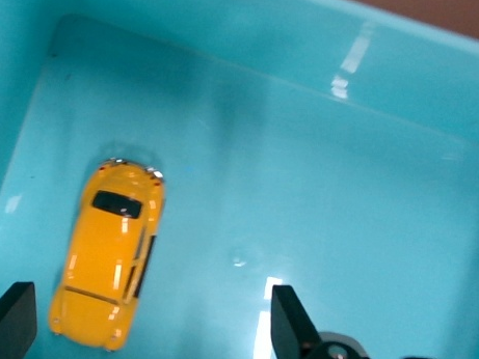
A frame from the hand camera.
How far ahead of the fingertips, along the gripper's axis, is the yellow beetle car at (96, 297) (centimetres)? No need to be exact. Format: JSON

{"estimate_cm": 5}

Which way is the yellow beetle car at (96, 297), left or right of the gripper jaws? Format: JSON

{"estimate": "left"}

